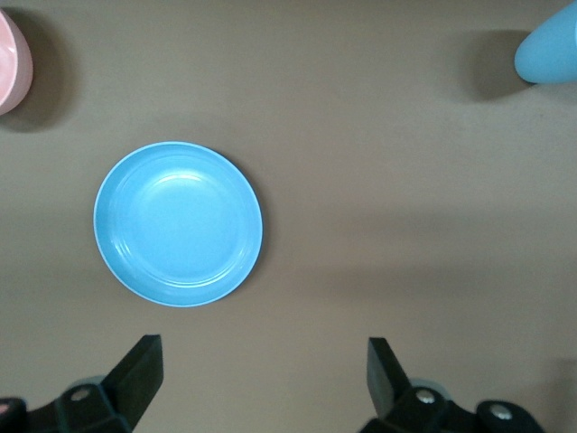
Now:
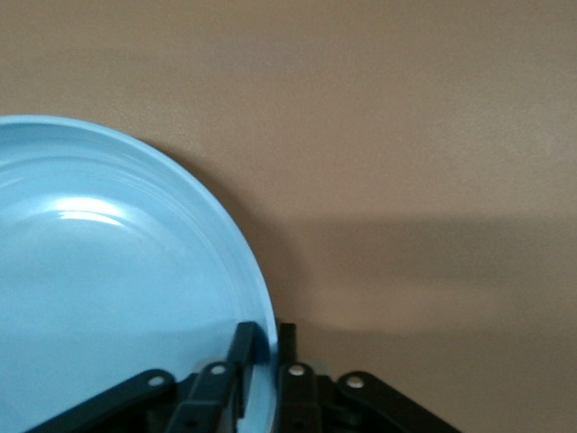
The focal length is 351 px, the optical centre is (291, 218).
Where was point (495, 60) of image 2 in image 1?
[337, 116]
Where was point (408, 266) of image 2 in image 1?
[306, 194]
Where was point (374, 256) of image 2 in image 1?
[293, 191]
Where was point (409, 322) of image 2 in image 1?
[307, 216]
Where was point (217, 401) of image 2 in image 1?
on the gripper
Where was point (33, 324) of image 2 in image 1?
[163, 217]
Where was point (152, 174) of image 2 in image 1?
[210, 160]
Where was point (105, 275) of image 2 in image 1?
[191, 198]
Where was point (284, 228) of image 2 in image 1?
[259, 180]
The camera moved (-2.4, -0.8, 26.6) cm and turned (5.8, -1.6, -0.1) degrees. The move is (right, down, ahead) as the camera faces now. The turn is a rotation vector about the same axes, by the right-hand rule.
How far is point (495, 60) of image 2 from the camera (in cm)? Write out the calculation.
Match in image 1: (337, 116)
Lens distortion: small
With the camera's turn undone = (337, 116) rotated by (-5.8, 1.6, 0.1) degrees = (346, 153)
Disparity in x = 346 - 495 = -149 px
Pixels from centre = 346 - 291 = 55 px
Depth = (focal length × move right - pixels from centre × move ahead) / disparity = (351 × (-2.4) - 55 × 26.6) / (-149) = (-842.4 - 1463) / (-149) = -2305.4 / (-149) = 15.5 cm
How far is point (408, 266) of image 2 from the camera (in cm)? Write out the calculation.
Match in image 1: (306, 194)
Lens distortion: small
With the camera's turn undone = (306, 194) rotated by (-5.8, 1.6, 0.1) degrees = (316, 230)
Disparity in x = 316 - 408 = -92 px
Pixels from centre = 316 - 291 = 25 px
Depth = (focal length × move right - pixels from centre × move ahead) / disparity = (351 × (-2.4) - 25 × 26.6) / (-92) = (-842.4 - 665) / (-92) = -1507.4 / (-92) = 16.4 cm
